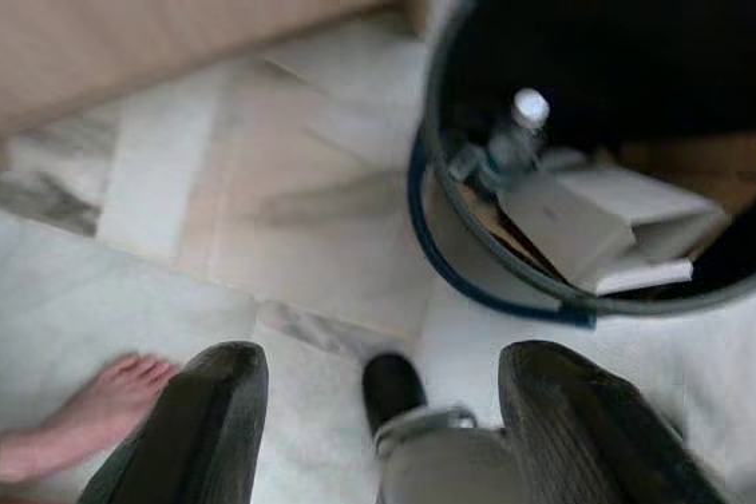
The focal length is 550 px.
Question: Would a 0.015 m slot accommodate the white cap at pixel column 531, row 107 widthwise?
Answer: No

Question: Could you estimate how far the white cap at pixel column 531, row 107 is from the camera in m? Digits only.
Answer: 0.522

